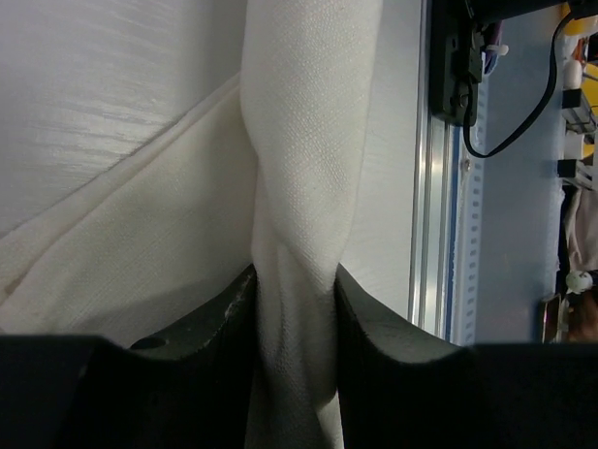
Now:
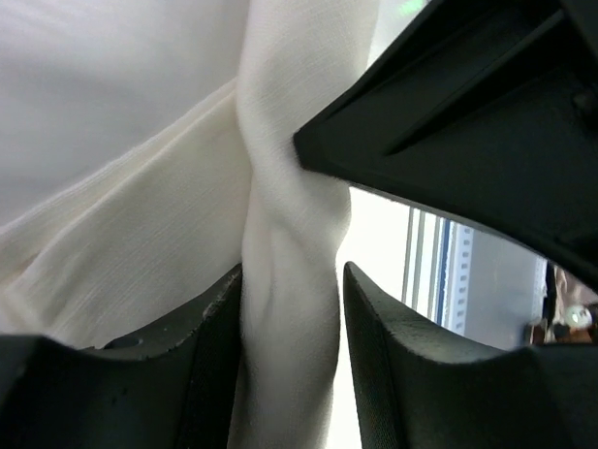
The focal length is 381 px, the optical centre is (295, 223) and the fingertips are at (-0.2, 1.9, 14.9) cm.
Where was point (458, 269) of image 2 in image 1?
[467, 250]
